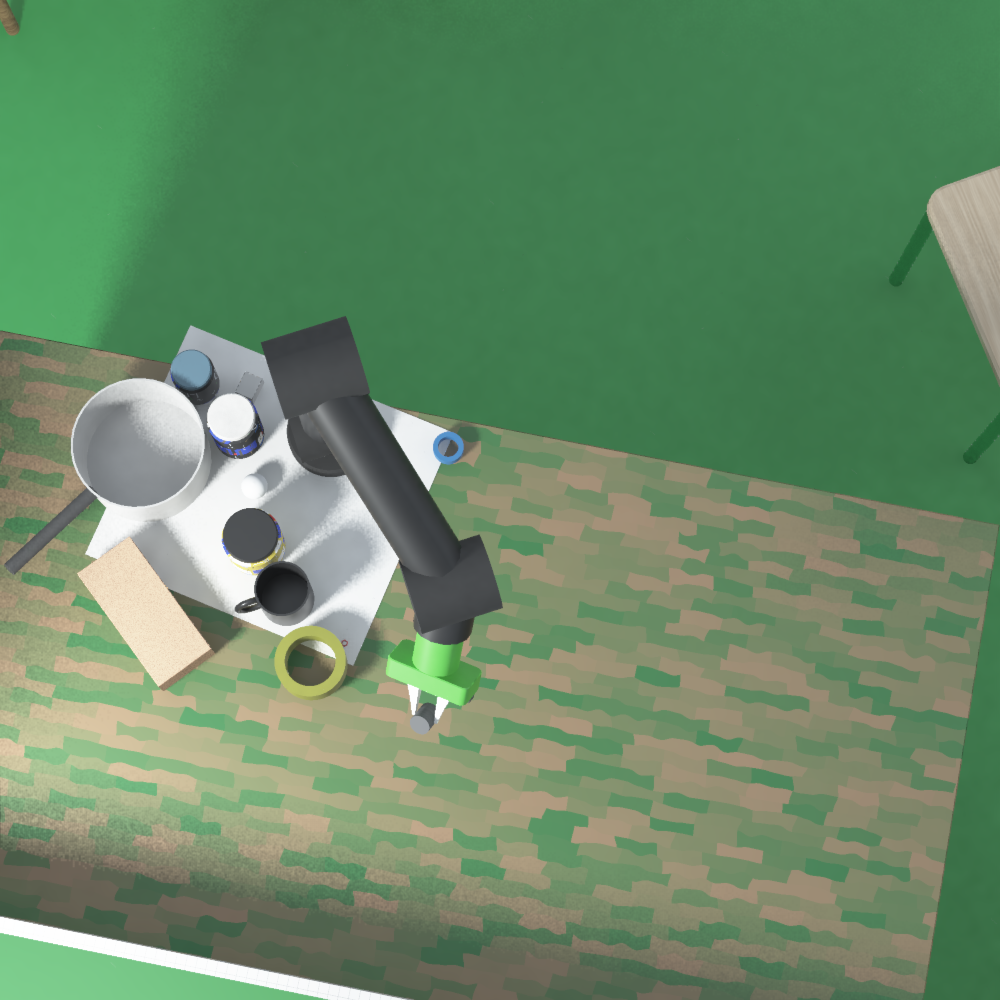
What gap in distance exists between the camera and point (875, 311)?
4745mm

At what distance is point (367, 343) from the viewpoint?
4.728m

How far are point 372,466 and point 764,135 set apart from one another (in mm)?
2031

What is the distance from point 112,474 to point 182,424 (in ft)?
0.432

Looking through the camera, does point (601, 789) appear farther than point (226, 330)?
No

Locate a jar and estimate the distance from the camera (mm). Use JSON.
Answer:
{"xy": [235, 426], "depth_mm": 3612}

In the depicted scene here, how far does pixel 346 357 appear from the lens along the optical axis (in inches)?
116.72

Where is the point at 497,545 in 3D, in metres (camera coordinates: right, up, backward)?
(-0.004, -0.070, -3.708)

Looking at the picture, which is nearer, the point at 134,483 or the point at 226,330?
the point at 134,483

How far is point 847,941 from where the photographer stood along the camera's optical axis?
11.778 feet

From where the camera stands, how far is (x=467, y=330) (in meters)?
4.734

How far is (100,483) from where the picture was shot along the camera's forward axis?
12.202 feet

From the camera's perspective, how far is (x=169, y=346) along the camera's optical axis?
4.725 meters

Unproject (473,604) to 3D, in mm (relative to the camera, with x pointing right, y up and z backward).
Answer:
(-34, -134, -3115)

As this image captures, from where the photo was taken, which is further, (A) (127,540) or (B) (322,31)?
(B) (322,31)

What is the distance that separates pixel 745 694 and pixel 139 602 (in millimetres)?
921

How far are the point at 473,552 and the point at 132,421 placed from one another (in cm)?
84.2

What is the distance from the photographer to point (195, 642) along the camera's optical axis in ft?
11.866
